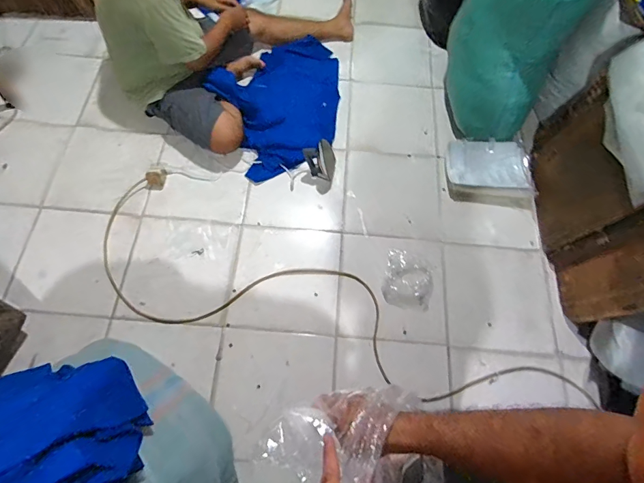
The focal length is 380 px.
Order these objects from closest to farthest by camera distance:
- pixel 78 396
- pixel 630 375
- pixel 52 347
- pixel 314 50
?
pixel 78 396 < pixel 630 375 < pixel 52 347 < pixel 314 50

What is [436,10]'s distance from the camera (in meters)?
1.839

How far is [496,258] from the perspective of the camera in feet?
4.935

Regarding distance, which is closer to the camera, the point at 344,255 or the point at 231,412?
the point at 231,412

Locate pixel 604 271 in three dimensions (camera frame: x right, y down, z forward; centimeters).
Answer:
(92.2, 9.4, 125.4)

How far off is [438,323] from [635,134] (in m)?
0.849

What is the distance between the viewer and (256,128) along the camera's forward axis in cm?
164.0

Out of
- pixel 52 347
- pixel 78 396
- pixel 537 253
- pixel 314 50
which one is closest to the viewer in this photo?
pixel 78 396

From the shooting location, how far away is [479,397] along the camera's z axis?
1348 millimetres

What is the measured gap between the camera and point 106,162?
1.635m

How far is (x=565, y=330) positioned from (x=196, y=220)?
146.4cm

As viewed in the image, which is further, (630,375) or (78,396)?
(630,375)

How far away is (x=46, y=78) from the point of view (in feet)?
5.991

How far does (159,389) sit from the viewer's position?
40.62 inches

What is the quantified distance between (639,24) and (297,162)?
1306 mm

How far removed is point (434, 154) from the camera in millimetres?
1690

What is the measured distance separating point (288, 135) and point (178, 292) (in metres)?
0.789

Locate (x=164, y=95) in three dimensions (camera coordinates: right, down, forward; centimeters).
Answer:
(-65.2, -60.7, 155.0)

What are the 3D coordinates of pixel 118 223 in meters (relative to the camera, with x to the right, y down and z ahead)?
(-0.810, -0.075, 1.525)

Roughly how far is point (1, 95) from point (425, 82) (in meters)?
2.014

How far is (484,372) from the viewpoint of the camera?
1.374m

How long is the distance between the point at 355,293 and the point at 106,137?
1271 mm

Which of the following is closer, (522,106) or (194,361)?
(194,361)
